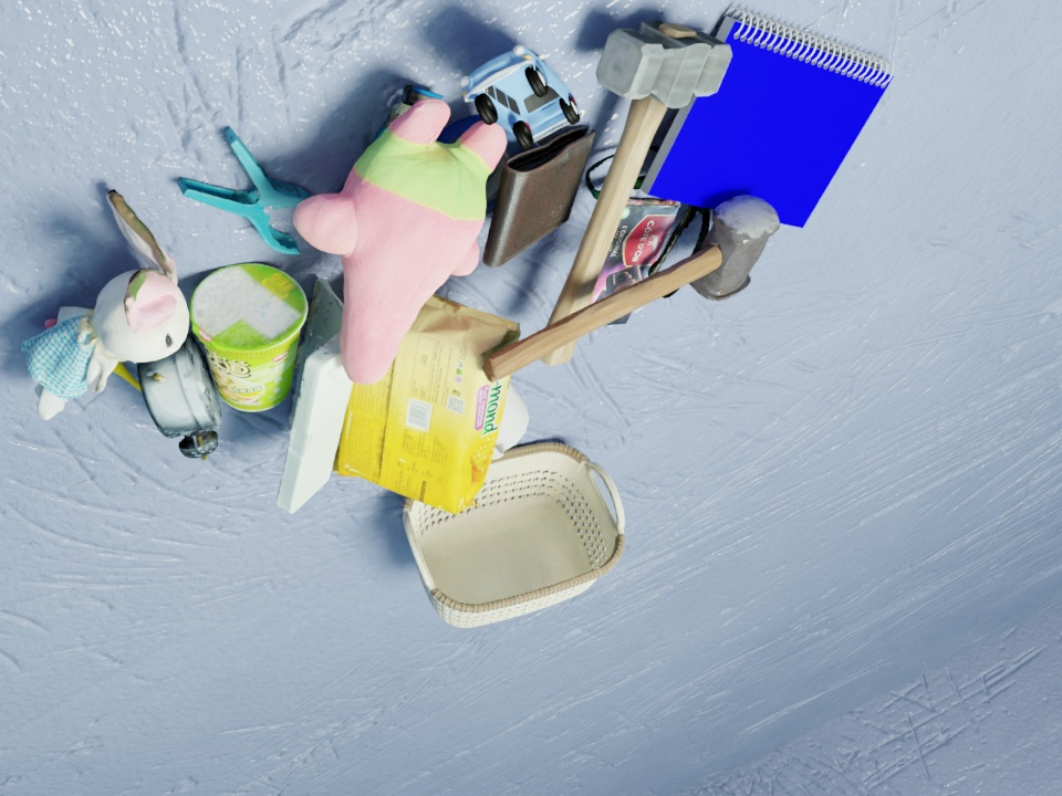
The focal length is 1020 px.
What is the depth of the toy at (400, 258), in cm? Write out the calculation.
Opposite edges: (506, 136), (340, 334)
True span: about 20.9 cm
Span in the image = sqrt((506 - 340)^2 + (334 - 136)^2) = 258 px
Distance = focal length * true span / span in the image = 1020 * 20.9 / 258 = 82.6 cm
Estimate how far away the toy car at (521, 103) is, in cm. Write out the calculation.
Opposite edges: (485, 62), (550, 134)
True span: about 7.5 cm
Span in the image = sqrt((550 - 485)^2 + (134 - 62)^2) = 97 px
Distance = focal length * true span / span in the image = 1020 * 7.5 / 97 = 78.9 cm
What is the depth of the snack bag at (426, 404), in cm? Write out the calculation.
Opposite edges: (463, 305), (400, 495)
True span: about 19.1 cm
Span in the image = sqrt((463 - 400)^2 + (495 - 305)^2) = 200 px
Distance = focal length * true span / span in the image = 1020 * 19.1 / 200 = 97.4 cm
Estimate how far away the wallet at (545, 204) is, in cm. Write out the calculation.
Opposite edges: (591, 129), (485, 265)
True span: about 15.0 cm
Span in the image = sqrt((591 - 485)^2 + (265 - 129)^2) = 172 px
Distance = focal length * true span / span in the image = 1020 * 15.0 / 172 = 89.0 cm
